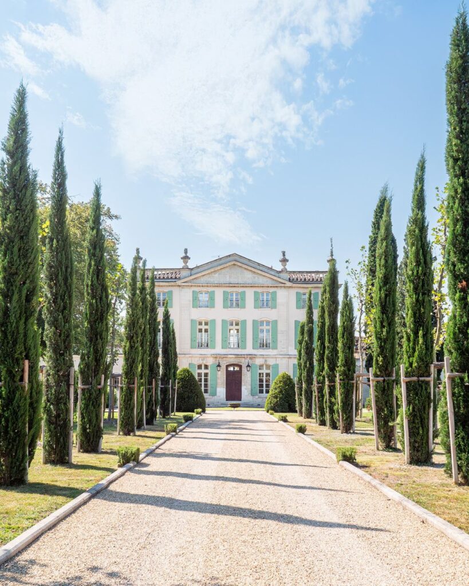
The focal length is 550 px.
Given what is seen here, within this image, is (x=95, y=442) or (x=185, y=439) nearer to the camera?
(x=95, y=442)

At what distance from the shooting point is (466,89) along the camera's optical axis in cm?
911

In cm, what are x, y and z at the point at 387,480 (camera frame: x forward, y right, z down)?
(870, 244, 299)

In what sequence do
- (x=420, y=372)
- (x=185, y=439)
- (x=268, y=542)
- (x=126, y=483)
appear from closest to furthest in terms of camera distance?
(x=268, y=542) < (x=126, y=483) < (x=420, y=372) < (x=185, y=439)

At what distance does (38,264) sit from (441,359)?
34545 mm

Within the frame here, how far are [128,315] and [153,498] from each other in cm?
1008

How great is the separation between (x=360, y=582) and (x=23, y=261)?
22.0 feet

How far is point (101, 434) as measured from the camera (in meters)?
12.2

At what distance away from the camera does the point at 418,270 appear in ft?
34.8

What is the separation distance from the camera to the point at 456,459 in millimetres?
8445

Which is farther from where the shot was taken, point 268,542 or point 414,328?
point 414,328

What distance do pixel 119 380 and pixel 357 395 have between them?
13572 mm

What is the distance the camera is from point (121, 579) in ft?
14.5

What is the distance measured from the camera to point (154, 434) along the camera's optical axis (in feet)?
54.3

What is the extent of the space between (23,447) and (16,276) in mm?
2613

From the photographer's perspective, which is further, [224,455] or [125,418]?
[125,418]

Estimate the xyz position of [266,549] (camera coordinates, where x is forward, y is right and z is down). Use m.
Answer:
(5.20, 0.31, 2.44)

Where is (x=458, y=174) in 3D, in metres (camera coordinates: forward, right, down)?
(8.85, 3.63, -1.93)

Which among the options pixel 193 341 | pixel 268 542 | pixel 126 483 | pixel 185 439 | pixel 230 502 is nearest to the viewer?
pixel 268 542

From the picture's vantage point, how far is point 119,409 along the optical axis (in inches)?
623

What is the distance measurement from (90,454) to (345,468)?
214 inches

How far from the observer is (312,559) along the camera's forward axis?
16.1 feet

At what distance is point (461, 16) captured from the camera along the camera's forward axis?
9227 millimetres
